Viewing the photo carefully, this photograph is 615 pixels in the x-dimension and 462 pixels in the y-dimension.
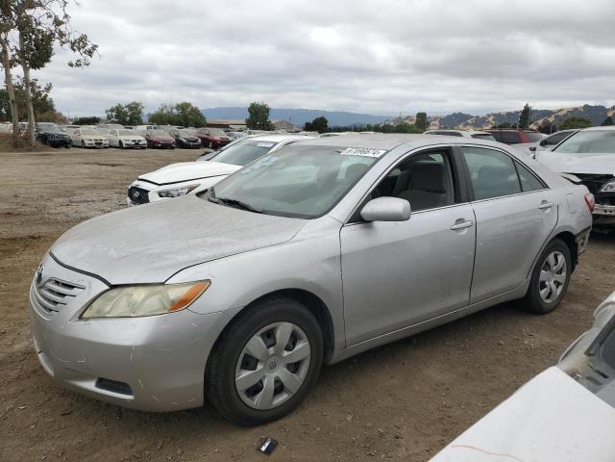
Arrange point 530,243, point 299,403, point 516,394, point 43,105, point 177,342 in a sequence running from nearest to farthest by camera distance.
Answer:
point 516,394
point 177,342
point 299,403
point 530,243
point 43,105

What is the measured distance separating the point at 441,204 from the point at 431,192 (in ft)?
0.46

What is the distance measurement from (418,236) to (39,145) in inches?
1284

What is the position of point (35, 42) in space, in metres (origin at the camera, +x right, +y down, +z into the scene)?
(-14.17, -9.77, 26.95)

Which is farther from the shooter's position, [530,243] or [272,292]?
[530,243]

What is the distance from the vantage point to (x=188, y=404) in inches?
102

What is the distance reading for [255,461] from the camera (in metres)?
2.56

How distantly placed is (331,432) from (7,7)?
2922cm

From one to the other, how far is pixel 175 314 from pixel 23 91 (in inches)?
1359

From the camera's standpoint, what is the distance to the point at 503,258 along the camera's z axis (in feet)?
12.9

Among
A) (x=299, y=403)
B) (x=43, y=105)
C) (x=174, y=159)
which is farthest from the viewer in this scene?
(x=43, y=105)

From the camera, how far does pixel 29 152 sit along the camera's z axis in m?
28.5

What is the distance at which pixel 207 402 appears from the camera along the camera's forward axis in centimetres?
283

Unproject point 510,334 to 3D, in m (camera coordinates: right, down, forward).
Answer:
(1.63, 0.83, 4.15)

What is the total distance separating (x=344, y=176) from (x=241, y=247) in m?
1.02

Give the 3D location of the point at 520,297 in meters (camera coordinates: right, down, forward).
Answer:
(1.78, 0.56, 4.34)

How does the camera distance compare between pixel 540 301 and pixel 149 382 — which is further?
pixel 540 301

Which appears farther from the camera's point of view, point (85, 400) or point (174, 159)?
point (174, 159)

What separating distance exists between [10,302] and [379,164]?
11.3ft

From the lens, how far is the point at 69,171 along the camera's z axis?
56.8ft

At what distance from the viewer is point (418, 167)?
12.5 ft

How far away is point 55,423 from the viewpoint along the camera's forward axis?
9.35ft

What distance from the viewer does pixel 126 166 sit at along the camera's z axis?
20.2 meters
